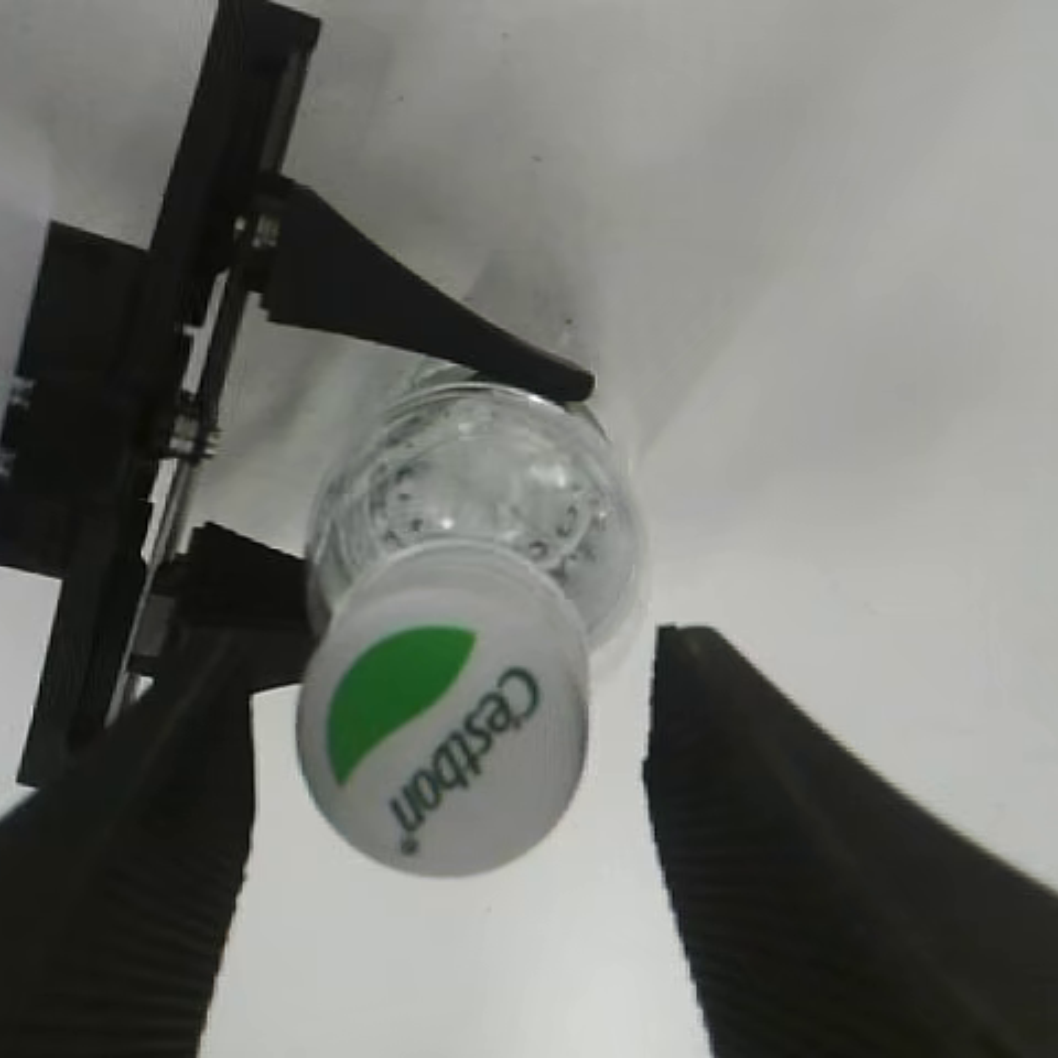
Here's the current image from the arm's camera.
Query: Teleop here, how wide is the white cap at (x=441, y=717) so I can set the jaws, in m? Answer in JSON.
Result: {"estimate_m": 0.030}
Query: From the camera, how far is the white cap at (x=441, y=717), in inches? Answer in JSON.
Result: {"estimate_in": 4.4}
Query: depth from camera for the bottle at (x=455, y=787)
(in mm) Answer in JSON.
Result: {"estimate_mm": 112}
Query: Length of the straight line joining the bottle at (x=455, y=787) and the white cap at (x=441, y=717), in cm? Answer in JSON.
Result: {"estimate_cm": 0.7}
